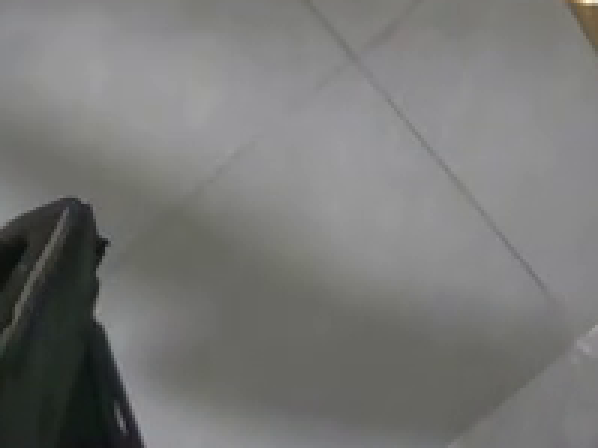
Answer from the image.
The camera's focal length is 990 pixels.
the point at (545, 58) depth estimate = 70.0 cm.
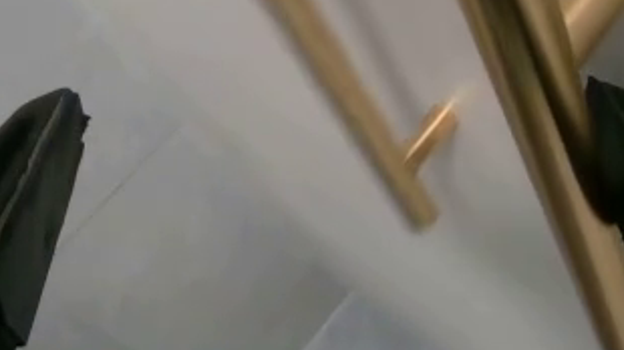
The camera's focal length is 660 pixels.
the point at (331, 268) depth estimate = 80.2 cm.
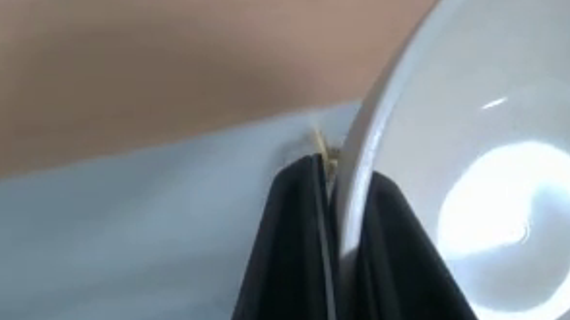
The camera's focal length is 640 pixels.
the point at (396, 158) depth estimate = 14.4 cm.
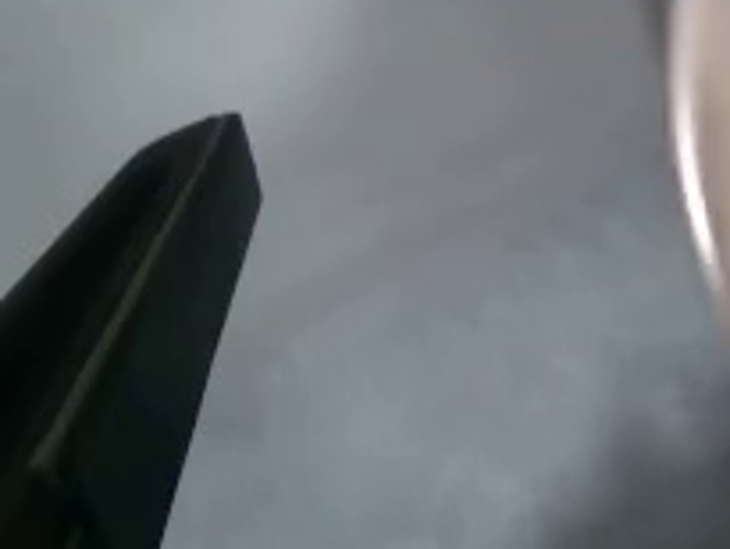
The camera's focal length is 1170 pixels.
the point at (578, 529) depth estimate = 68.4 cm.
